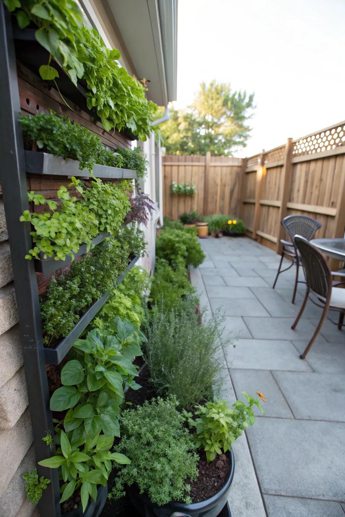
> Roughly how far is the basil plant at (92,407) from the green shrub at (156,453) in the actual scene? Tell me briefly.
I'd say 0.31 metres.
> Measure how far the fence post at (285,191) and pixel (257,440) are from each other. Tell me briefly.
Close to 3.81 metres.
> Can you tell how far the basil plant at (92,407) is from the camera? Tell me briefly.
Depth: 0.87 metres.
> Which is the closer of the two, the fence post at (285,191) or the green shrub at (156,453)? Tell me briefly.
The green shrub is closer to the camera.
